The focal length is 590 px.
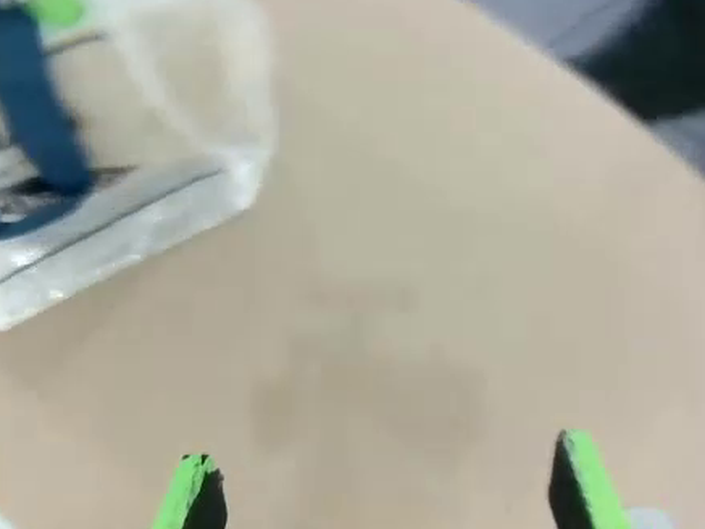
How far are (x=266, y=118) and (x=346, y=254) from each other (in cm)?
13.2

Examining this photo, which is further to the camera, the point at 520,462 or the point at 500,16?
the point at 500,16

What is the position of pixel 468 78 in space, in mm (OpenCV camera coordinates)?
(98, -157, 473)

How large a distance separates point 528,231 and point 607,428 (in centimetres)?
16.5

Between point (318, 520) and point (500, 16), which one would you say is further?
point (500, 16)

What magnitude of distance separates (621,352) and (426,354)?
6.16 inches

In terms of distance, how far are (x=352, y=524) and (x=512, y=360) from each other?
0.17 meters

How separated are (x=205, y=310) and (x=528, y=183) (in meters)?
0.27

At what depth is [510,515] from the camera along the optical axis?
40.4cm

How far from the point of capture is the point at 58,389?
430 millimetres

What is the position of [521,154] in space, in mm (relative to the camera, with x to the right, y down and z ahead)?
(137, -90, 459)

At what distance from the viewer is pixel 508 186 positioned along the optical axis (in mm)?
454

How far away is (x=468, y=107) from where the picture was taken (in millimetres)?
468

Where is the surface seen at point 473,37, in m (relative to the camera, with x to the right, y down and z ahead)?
(0.107, -0.197, 0.481)

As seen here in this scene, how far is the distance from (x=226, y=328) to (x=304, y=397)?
0.08 metres

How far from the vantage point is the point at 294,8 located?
495 mm

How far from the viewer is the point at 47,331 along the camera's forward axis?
0.44 meters

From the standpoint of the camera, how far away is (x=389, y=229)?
0.45 meters

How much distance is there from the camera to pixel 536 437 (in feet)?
1.36

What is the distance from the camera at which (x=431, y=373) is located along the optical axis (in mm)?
427

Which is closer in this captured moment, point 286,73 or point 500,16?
point 286,73
